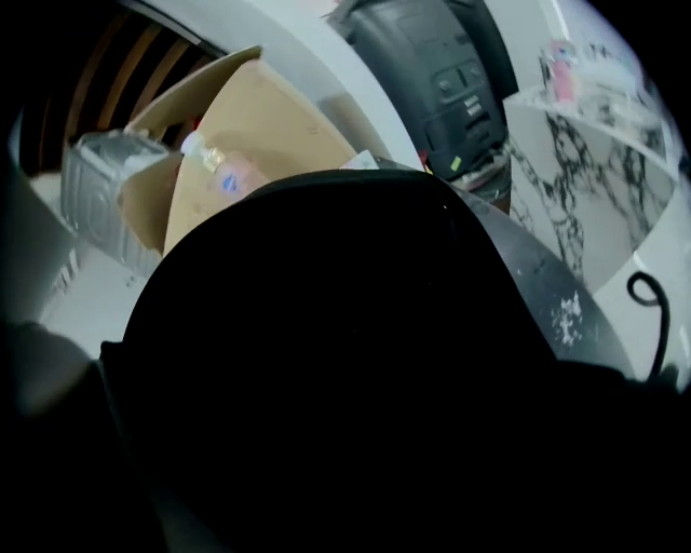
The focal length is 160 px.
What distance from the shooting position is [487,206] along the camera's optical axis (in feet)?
0.34

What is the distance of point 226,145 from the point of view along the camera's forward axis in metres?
0.20

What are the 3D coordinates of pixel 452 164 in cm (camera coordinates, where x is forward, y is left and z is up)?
(59.8, -50.2, 50.5)

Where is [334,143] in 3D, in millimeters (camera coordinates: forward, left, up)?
(267, 22, 251)

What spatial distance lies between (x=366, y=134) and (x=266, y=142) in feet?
1.42

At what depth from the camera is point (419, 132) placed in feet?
1.76

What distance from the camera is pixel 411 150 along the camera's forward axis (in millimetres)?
478

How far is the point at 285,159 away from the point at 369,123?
1.154 feet

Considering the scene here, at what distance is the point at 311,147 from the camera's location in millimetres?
260

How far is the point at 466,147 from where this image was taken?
1.740 ft

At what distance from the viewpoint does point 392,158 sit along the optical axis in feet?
1.61

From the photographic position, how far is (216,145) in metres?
0.18

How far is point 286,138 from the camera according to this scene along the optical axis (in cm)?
23.4

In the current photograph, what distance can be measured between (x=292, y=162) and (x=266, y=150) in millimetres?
53

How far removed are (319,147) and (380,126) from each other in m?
0.31

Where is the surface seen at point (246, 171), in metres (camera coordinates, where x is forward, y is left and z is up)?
(0.204, 0.151, 0.156)
